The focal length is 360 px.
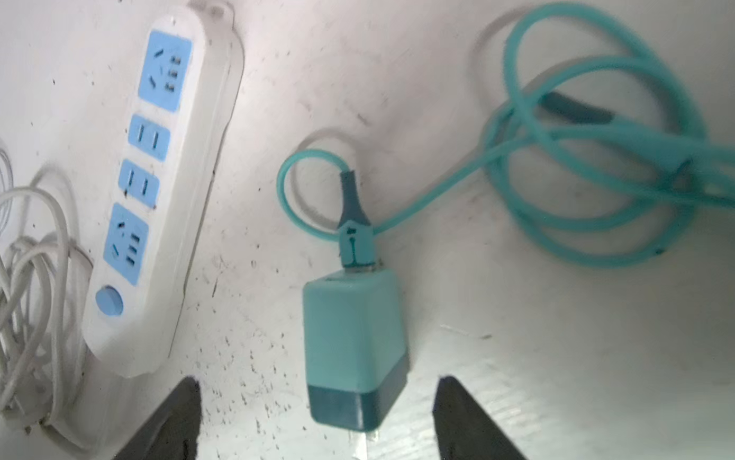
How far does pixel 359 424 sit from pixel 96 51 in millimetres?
284

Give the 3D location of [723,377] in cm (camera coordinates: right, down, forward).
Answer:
(10.1, 3.8, 12.3)

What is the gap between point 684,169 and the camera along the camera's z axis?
115 mm

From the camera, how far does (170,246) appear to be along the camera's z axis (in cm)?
17.9

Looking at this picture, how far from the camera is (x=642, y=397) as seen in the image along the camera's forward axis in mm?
130

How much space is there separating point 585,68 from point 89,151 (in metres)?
0.300

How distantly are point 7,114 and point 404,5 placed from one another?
14.88 inches

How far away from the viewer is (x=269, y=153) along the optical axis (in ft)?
0.574

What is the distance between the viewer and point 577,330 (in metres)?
0.135

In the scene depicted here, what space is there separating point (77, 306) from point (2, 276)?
0.328 ft

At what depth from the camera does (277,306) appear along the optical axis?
0.594ft

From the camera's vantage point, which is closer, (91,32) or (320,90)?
(320,90)

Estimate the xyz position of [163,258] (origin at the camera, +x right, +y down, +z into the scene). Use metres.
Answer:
(-0.108, 0.014, 0.178)

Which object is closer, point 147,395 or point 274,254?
point 274,254

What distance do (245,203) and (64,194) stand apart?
18.9 cm

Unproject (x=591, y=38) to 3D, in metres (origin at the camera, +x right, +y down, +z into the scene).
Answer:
(0.073, -0.060, 0.123)

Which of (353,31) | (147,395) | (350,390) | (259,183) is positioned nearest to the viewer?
(350,390)

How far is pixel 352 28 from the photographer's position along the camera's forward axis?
0.153m

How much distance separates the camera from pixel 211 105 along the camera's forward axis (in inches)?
6.52

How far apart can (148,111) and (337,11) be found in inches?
4.22

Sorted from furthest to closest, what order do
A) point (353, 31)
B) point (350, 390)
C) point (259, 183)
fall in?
point (259, 183) > point (353, 31) > point (350, 390)

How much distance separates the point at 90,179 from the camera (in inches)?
9.34
